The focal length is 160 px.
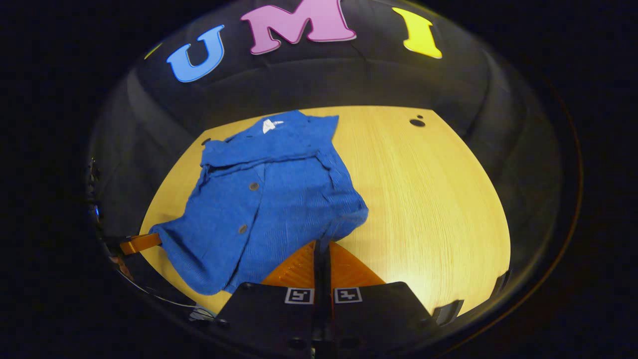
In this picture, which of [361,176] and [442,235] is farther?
[361,176]

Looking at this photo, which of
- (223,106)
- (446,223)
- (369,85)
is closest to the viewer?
(446,223)

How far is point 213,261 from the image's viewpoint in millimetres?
213

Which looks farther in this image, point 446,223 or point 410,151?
point 410,151

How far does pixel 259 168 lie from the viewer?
0.361 meters

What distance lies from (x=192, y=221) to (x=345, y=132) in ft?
1.591

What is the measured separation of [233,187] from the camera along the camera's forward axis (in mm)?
332

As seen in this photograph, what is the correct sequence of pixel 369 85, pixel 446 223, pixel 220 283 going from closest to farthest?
pixel 220 283
pixel 446 223
pixel 369 85

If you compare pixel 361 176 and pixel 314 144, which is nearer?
pixel 361 176

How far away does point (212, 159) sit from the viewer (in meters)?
0.361

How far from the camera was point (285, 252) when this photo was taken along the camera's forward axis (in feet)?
0.740

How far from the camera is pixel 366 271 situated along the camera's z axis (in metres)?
0.095

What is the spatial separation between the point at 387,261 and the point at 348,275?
152 mm

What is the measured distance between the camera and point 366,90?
0.483 metres

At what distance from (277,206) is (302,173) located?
3.88 inches

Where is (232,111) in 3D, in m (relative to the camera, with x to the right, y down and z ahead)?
(-0.416, -0.382, 0.596)

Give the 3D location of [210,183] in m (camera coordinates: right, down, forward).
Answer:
(-0.294, 0.000, 0.349)

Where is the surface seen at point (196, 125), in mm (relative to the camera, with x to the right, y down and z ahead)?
(-699, -366, 630)

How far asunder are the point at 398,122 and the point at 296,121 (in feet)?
1.134

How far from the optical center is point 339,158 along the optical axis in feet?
1.112

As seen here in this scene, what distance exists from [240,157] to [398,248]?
16.79 inches

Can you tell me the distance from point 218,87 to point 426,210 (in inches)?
33.62

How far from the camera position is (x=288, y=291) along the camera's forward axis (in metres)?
0.066
